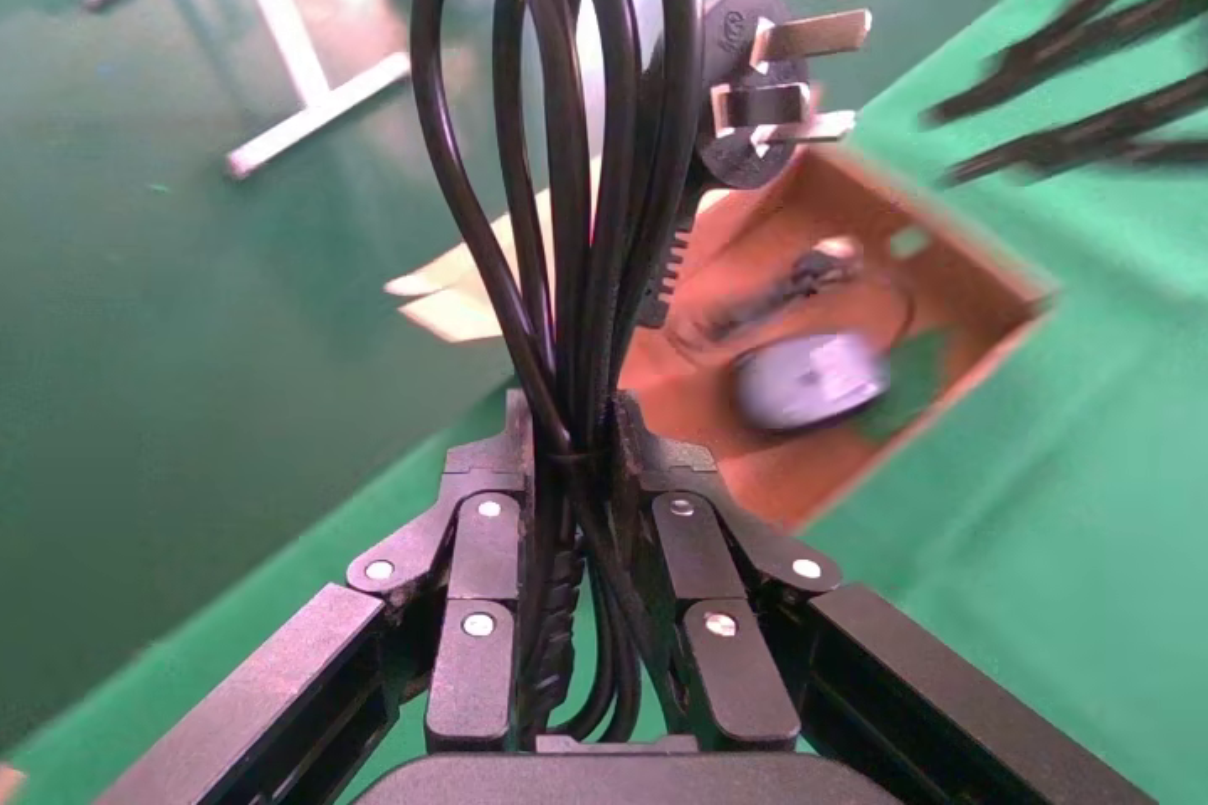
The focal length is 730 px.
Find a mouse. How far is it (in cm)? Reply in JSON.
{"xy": [812, 377], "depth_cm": 44.8}
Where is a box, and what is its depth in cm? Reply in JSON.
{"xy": [832, 199], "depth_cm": 51.8}
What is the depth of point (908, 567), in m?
0.439
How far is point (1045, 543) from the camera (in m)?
0.434
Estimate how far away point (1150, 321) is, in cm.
47.4
